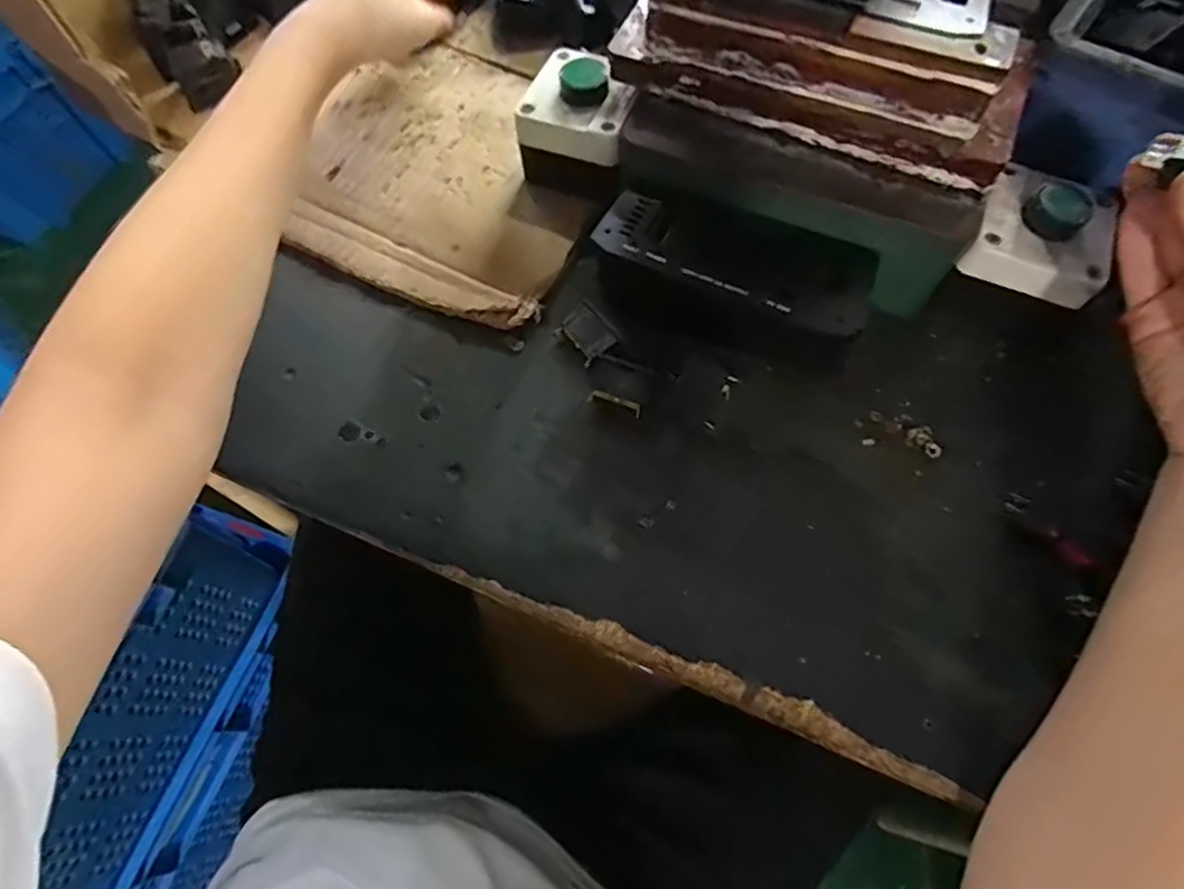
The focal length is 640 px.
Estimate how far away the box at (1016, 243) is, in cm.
34.5
